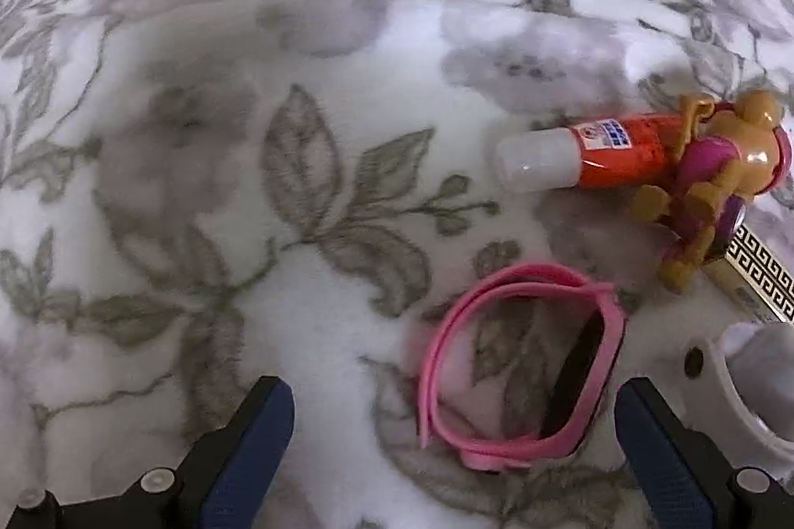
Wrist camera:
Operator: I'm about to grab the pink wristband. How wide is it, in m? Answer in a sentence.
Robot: It's about 0.050 meters across.
